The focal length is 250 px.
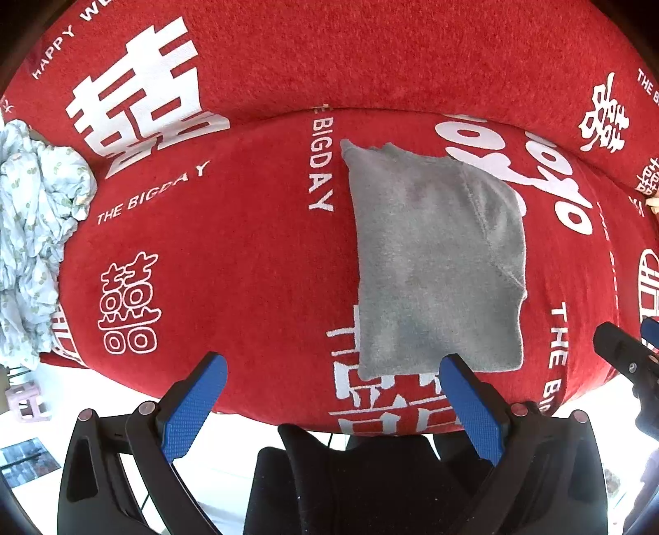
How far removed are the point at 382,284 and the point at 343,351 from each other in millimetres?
95

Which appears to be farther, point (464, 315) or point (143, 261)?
point (143, 261)

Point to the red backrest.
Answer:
(371, 54)

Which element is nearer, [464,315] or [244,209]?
[464,315]

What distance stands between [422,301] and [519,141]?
0.369 metres

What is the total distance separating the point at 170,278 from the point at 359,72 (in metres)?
0.384

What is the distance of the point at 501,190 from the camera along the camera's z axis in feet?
0.809

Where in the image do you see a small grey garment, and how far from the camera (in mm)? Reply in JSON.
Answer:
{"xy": [437, 264], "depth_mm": 233}

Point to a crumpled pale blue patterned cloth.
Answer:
[33, 231]

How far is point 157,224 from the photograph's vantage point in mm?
332

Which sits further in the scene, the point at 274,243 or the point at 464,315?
the point at 274,243

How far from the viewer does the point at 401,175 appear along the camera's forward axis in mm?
258

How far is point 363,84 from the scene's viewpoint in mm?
273

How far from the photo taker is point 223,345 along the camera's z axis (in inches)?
11.62

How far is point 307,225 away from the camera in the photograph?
30.6 centimetres

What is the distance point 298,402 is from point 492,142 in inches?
18.93

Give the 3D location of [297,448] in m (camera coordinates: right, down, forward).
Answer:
(-0.041, 0.220, 0.269)

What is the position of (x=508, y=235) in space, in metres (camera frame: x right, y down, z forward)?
(0.204, -0.047, 0.236)

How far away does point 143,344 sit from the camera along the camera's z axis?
30.1 cm

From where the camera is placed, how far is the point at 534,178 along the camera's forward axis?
287 mm

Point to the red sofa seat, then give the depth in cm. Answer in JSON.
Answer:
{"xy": [231, 255], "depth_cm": 31.6}
